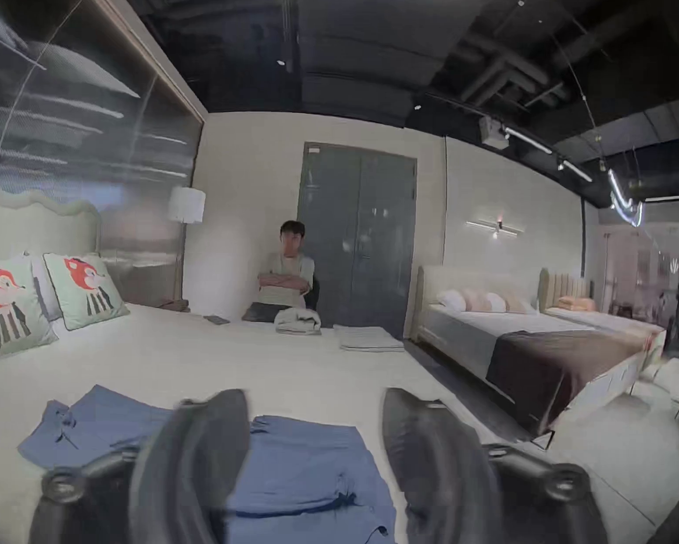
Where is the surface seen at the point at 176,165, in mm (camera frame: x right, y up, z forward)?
(-1770, 1210, 2211)

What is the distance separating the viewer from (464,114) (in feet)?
10.03

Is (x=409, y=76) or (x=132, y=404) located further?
(x=409, y=76)

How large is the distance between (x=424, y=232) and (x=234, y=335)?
2647mm

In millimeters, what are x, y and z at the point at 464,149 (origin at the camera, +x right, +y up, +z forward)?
(1799, 1751, 3026)

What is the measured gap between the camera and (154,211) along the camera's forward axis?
6.320 feet

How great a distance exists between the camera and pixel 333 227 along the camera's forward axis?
2.86 meters

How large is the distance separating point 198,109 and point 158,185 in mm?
1197

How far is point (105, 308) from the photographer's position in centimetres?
81.9

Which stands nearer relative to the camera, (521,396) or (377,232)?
(521,396)

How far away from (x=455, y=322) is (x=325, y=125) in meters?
2.69

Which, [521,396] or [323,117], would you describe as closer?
[521,396]

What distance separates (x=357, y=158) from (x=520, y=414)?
9.770ft

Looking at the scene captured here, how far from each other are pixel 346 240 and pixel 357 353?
2038mm

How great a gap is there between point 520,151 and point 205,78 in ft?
16.33

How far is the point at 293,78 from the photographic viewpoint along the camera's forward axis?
268.5 centimetres

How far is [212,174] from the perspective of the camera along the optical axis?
8.623ft

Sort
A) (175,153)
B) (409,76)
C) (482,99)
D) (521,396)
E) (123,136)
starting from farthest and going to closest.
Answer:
(482,99) → (175,153) → (409,76) → (123,136) → (521,396)

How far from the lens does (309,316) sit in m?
1.17

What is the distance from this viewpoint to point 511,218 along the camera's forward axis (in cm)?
315.5

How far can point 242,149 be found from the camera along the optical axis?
8.765 ft

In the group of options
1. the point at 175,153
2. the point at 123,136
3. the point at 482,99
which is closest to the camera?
the point at 123,136

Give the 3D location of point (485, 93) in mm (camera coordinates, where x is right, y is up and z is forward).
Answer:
(2046, 2446, 2493)
